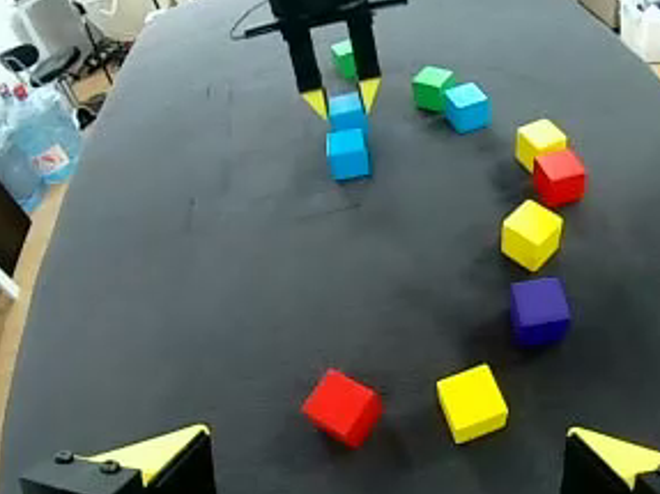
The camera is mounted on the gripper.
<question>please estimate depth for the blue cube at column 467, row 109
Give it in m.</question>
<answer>It's roughly 0.401 m from the lens.</answer>
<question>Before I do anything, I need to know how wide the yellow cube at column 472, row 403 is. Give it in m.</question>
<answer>0.032 m</answer>
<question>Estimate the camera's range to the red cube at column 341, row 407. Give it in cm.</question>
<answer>Roughly 25.4 cm.</answer>
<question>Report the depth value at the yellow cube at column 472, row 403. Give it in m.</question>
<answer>I'd say 0.246 m.</answer>
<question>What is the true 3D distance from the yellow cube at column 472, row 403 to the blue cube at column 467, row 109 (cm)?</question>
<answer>Best guess: 25.9 cm.</answer>
